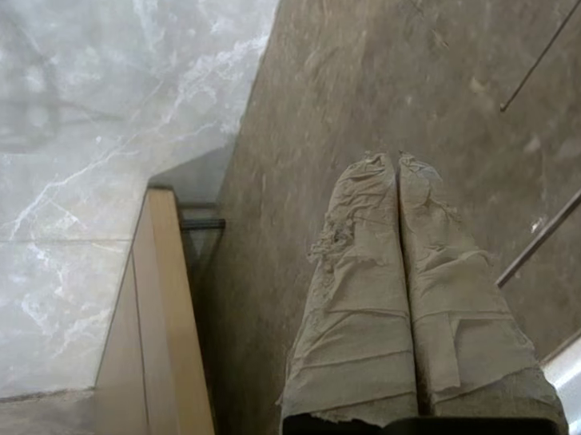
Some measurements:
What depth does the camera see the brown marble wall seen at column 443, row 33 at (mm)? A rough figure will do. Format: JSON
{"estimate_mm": 400}

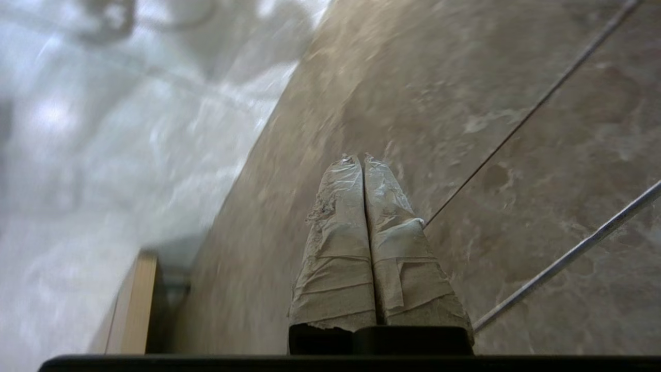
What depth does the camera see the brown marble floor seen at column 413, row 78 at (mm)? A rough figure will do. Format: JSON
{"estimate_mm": 341}

